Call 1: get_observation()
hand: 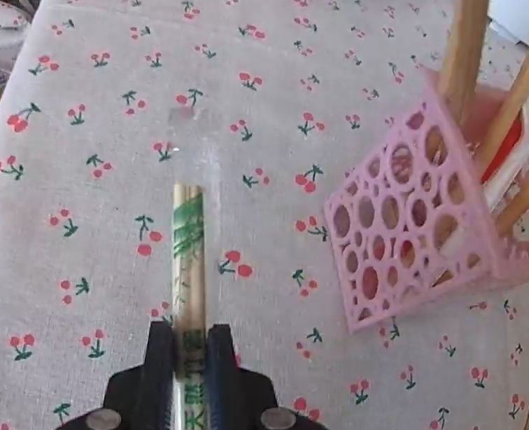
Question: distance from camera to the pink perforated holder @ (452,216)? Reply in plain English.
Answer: Roughly 13.1 cm.

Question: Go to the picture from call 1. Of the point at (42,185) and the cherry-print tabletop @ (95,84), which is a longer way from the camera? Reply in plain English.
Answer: the cherry-print tabletop @ (95,84)

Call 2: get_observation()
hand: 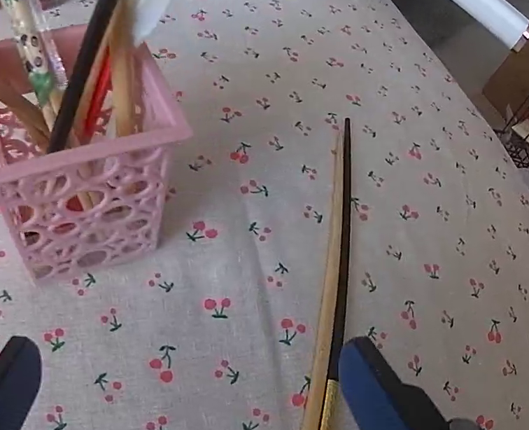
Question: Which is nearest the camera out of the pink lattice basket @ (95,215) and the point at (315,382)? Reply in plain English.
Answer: The pink lattice basket @ (95,215) sits closer.

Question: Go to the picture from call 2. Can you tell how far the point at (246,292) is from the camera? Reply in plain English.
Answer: 22.9 cm.

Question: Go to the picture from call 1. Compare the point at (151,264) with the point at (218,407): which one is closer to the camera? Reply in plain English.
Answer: the point at (218,407)

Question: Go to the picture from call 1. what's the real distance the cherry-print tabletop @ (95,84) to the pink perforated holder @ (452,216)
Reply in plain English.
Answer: Close to 17.9 cm.

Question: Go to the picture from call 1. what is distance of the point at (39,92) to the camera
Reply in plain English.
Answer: Somewhere near 19.1 cm.

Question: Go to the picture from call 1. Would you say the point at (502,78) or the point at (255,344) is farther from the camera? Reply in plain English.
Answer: The farther one is the point at (502,78).

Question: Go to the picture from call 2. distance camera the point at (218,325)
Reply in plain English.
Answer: Maybe 21.4 cm.

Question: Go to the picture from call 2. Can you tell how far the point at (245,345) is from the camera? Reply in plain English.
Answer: That's 21.3 cm.

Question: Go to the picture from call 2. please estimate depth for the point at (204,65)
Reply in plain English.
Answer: About 31.3 cm.

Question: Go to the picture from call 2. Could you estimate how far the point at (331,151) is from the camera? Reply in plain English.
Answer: That's 30.4 cm.

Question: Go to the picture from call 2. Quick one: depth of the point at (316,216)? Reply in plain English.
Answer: The depth is 26.9 cm.

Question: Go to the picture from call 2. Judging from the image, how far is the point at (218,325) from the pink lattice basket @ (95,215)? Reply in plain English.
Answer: Just about 8.7 cm.

